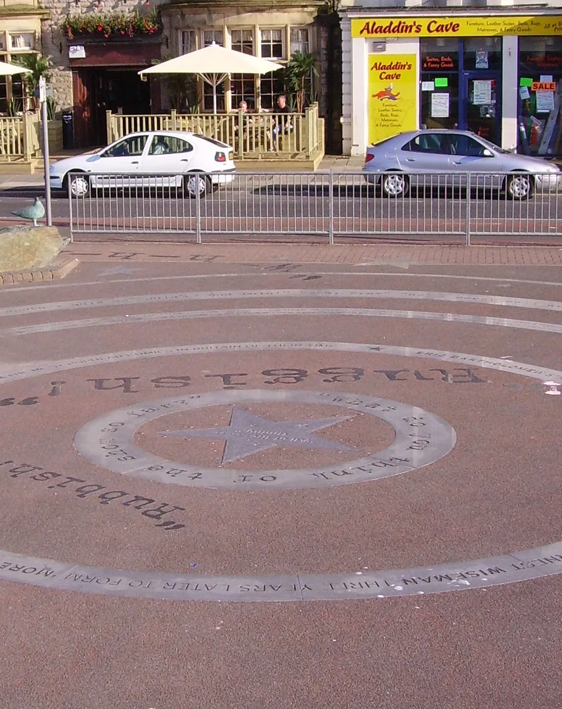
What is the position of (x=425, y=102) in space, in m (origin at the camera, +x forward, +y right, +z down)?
(36.12, 4.04, -7.07)

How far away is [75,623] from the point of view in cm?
655

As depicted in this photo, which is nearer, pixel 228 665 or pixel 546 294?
pixel 228 665

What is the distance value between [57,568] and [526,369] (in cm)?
581

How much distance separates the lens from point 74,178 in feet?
88.4

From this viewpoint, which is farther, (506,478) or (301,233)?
(301,233)

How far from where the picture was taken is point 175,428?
10.0 meters

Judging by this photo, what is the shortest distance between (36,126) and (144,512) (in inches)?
1131

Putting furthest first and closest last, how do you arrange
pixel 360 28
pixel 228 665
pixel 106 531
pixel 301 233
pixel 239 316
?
pixel 360 28 > pixel 301 233 > pixel 239 316 > pixel 106 531 > pixel 228 665

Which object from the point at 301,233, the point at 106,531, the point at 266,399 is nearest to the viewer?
the point at 106,531

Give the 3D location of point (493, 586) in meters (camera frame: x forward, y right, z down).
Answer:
(6.98, 1.12, 1.23)

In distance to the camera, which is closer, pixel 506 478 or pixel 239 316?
pixel 506 478

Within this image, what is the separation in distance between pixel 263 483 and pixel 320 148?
89.7 feet

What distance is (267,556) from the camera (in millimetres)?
7448

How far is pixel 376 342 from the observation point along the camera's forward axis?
1291cm

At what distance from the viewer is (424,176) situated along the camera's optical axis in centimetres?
2574

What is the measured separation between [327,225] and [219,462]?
12707 mm

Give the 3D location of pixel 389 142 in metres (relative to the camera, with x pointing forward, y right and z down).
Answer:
(27.17, 2.30, -4.49)

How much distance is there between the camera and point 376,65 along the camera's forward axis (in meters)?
35.9

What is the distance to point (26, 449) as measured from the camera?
9493mm

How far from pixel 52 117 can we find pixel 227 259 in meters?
20.6

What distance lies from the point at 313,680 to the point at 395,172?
20563 mm

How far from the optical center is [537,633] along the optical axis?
6449 mm
